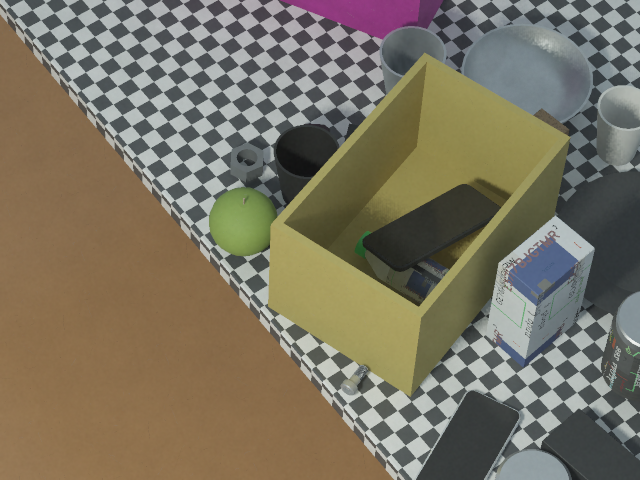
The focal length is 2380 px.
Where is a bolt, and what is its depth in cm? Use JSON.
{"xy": [354, 381], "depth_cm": 268.7}
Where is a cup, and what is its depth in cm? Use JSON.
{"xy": [618, 124], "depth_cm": 289.1}
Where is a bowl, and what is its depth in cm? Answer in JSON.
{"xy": [531, 69], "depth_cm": 295.5}
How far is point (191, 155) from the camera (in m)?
2.869
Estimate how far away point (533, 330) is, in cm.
265.8
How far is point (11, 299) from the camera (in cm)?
350.9
